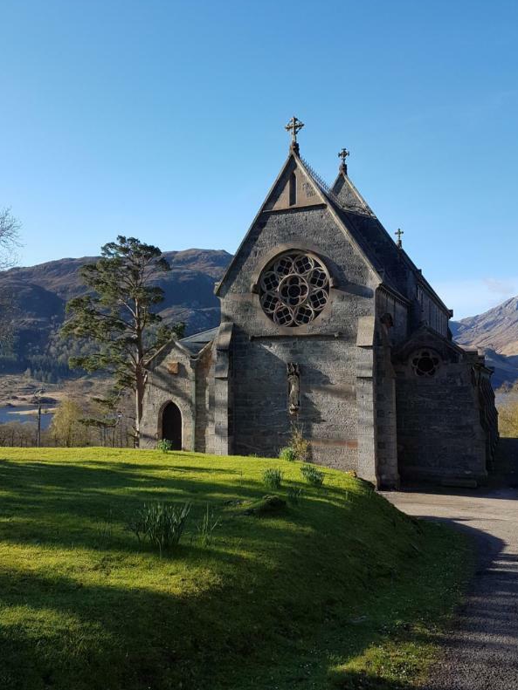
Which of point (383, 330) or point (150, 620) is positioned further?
point (383, 330)

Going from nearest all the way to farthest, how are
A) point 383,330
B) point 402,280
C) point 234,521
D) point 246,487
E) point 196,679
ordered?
point 196,679 < point 234,521 < point 246,487 < point 383,330 < point 402,280

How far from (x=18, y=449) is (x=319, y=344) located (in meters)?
14.5

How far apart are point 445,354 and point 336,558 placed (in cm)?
1811

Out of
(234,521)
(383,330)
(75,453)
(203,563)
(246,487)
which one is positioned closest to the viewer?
(203,563)

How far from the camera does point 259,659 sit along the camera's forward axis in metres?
7.05

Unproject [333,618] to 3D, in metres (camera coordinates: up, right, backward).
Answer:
(-4.47, 1.21, -8.86)

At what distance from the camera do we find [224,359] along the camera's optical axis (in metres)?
28.5

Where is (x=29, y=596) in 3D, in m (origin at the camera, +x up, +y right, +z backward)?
(-3.14, -2.87, -6.72)

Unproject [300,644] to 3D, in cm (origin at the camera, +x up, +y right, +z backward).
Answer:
(-426, 58, -771)

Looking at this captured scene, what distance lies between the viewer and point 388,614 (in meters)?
9.49

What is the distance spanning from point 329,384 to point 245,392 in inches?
184

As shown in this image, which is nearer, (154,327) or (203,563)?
(203,563)

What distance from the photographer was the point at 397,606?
991 cm

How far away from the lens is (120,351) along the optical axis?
3822cm

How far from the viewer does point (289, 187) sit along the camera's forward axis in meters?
28.8

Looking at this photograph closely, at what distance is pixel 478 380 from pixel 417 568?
2052 centimetres

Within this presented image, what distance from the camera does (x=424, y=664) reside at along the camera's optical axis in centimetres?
759

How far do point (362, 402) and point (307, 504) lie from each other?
40.7 ft

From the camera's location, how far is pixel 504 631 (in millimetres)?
8988

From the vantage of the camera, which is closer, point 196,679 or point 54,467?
point 196,679

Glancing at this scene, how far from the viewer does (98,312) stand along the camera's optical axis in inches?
1491

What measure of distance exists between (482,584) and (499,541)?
4.80m
